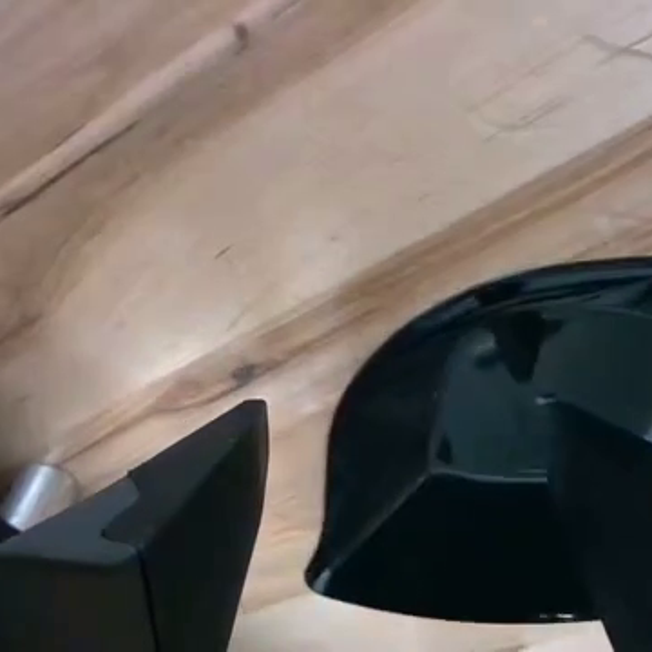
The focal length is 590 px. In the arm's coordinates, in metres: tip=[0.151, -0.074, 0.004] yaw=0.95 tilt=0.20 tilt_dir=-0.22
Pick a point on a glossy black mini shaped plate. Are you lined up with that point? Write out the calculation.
Glossy black mini shaped plate: at (506, 473)
Going straight down, the gripper lands at: (414, 421)
Offset right in the image ≈ 0.017 m
Offset up in the image ≈ -0.009 m
Image right, in the arm's axes = (cos(yaw), sin(yaw)) = (cos(0.95), sin(0.95)) = (0.582, 0.813)
Image up, in the arm's axes = (-sin(yaw), cos(yaw)) = (-0.813, 0.582)
Move = offset right × image right + offset up × image up = 0.017 × (0.582, 0.813) + (-0.009) × (-0.813, 0.582) = (0.017, 0.009) m
Goal = tip + move = (0.151, -0.074) + (0.017, 0.009) = (0.168, -0.065) m
Length of the move = √(0.017² + 0.009²) = 0.019 m
Lined up (within 0.02 m)? 0.019 < 0.02, so yes
